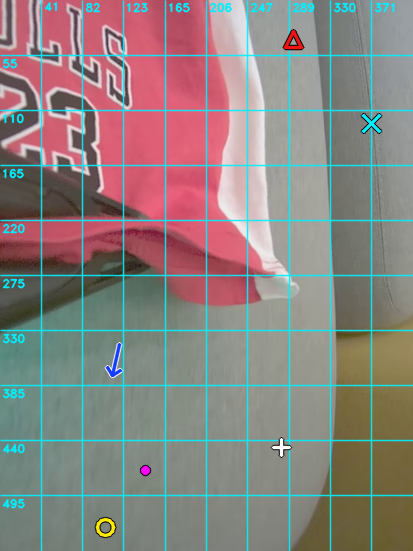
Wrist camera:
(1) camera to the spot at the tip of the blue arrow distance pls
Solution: Roughly 5.9 inches.
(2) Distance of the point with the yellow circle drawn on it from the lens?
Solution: Roughly 6.1 inches.
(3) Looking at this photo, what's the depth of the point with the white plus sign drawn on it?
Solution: Roughly 9.8 inches.
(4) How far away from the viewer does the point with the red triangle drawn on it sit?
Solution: Roughly 9.3 inches.
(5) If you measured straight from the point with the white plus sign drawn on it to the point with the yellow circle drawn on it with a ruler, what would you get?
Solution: Roughly 5.3 inches.
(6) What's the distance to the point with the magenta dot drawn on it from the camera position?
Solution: Roughly 6.6 inches.
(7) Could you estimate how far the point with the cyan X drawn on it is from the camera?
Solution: Roughly 15.3 inches.
